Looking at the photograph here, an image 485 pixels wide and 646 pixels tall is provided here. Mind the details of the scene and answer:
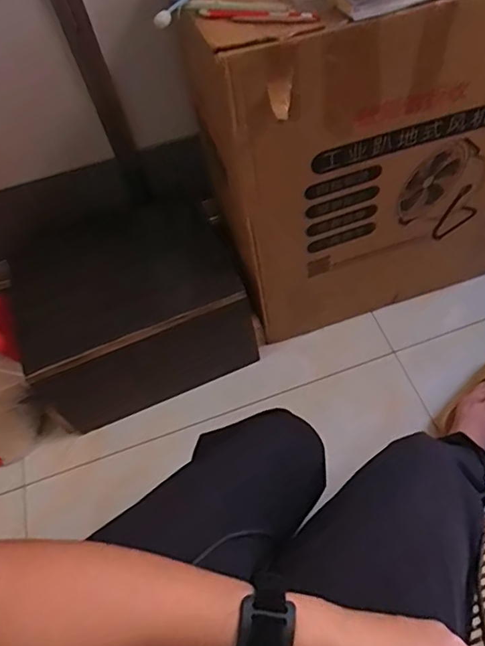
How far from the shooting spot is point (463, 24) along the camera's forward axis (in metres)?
0.641

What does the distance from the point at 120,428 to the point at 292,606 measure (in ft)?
2.656

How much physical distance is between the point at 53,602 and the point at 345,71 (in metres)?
0.649

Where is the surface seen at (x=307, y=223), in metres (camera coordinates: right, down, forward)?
(0.114, -0.175, 0.879)

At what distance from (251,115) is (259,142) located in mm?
50

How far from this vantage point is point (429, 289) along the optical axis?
3.837 ft

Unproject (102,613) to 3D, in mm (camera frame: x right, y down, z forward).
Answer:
(-85, 177, 342)

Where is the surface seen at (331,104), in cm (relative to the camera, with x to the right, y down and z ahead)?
(12.6, -31.0, 69.4)

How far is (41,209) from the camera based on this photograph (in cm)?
111.5

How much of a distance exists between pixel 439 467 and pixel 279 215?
495 mm

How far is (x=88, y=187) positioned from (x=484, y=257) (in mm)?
884

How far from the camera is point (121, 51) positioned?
3.129ft

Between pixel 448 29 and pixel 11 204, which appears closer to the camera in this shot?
pixel 448 29

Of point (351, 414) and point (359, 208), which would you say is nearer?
point (359, 208)

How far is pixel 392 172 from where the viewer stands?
84.1 centimetres

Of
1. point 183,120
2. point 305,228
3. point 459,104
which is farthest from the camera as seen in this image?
point 183,120

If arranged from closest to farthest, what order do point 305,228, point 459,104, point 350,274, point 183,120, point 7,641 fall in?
point 7,641, point 459,104, point 305,228, point 350,274, point 183,120

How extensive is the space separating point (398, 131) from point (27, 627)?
74.9cm

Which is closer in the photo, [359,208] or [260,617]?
[260,617]

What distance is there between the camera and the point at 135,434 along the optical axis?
43.52 inches

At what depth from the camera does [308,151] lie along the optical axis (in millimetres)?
754

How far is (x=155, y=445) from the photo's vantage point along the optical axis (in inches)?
42.77

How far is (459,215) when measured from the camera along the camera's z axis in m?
0.988
